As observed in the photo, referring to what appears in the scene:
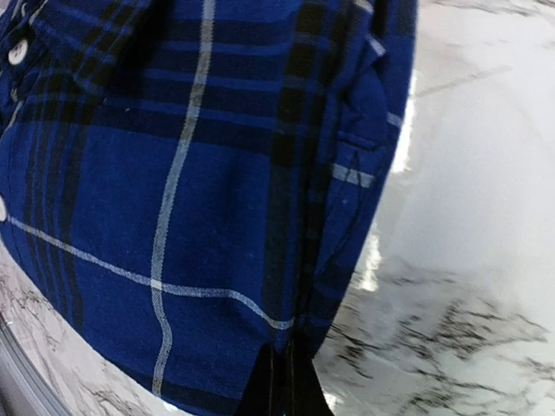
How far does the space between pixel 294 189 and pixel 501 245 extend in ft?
0.218

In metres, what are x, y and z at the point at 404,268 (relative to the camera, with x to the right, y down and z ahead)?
(0.041, 0.019, 0.083)

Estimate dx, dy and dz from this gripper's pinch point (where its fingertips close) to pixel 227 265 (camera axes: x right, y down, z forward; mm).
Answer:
(-16, -31, 9)

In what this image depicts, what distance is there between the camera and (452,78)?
0.076 metres

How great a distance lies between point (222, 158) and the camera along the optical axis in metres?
0.104

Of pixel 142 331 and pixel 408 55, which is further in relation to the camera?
pixel 142 331

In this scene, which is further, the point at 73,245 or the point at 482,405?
the point at 73,245

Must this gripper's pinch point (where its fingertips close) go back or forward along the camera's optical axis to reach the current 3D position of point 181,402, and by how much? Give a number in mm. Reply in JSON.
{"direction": "forward", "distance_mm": 22}

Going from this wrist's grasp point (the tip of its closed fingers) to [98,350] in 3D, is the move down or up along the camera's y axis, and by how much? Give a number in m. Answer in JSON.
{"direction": "down", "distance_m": 0.031}

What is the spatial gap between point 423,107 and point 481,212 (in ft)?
0.119

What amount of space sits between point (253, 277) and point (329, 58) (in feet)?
0.244

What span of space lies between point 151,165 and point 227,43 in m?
0.058

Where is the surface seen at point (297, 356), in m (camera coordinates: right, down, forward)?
(0.008, 0.043, 0.078)

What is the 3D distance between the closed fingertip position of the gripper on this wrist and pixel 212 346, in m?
0.027

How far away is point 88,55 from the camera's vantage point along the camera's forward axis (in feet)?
0.406

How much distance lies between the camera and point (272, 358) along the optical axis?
7.8cm

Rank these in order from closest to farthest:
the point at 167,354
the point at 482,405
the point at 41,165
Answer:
the point at 482,405 < the point at 167,354 < the point at 41,165

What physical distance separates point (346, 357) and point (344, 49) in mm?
100

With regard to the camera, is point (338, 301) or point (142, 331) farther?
point (142, 331)

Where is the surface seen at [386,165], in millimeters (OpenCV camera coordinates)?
(35, -12, 85)

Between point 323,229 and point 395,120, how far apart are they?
0.040 metres

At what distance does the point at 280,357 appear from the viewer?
83mm

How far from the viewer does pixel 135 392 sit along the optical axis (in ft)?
0.456

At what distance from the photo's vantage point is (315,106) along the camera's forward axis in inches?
3.40

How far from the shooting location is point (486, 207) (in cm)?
7.2

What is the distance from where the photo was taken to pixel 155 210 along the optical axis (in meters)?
0.113

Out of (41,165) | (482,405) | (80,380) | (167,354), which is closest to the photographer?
(482,405)
